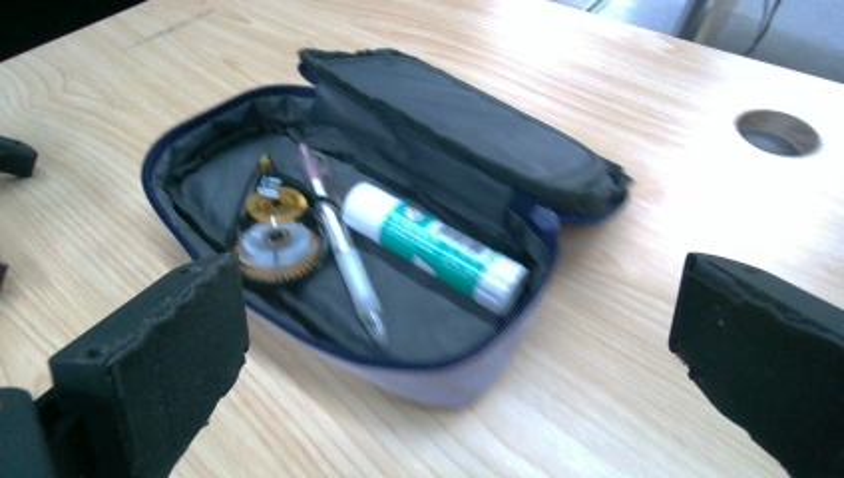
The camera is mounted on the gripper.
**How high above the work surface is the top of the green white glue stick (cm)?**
About 3.1 centimetres.

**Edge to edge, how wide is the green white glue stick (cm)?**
About 2.3 centimetres.

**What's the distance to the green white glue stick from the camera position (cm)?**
About 20.1 centimetres.

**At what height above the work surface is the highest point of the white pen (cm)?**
About 1.6 centimetres.

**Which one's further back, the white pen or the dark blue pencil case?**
The dark blue pencil case.

